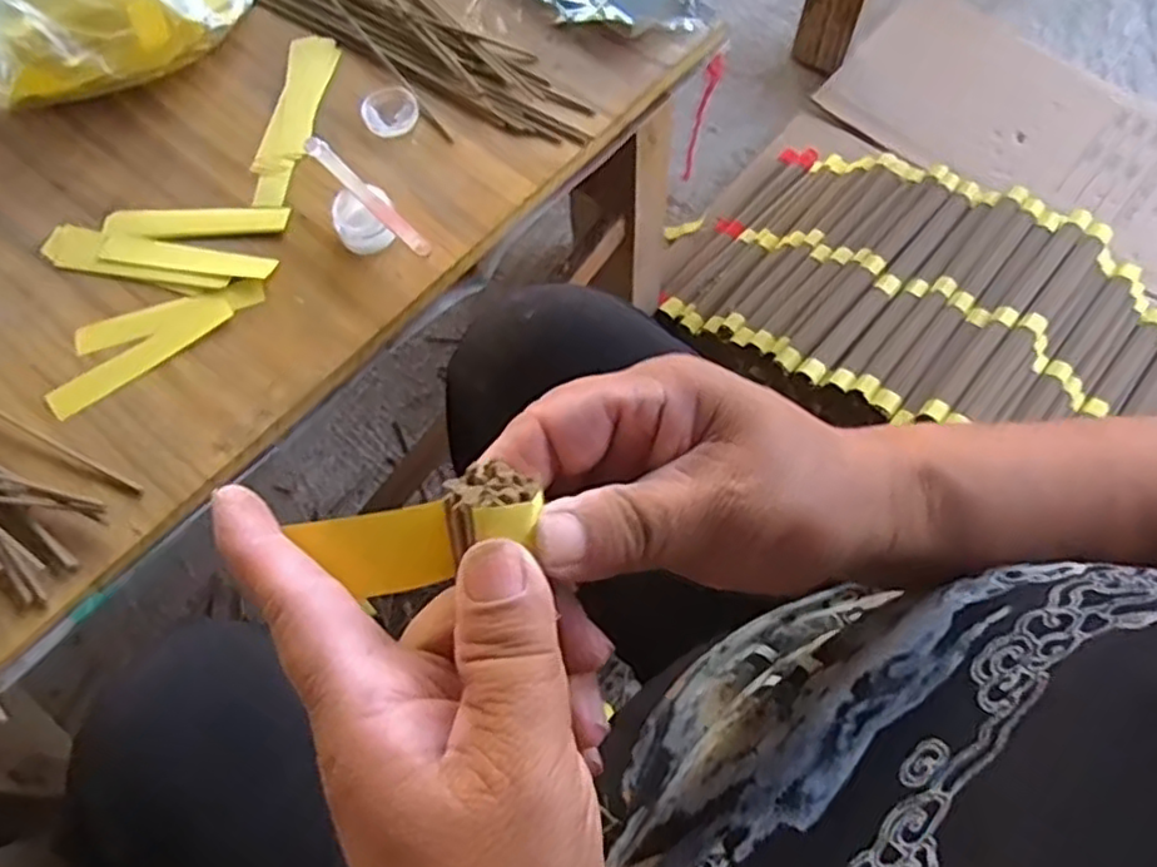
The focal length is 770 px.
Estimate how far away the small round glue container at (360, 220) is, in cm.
47.8
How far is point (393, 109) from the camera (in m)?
0.523
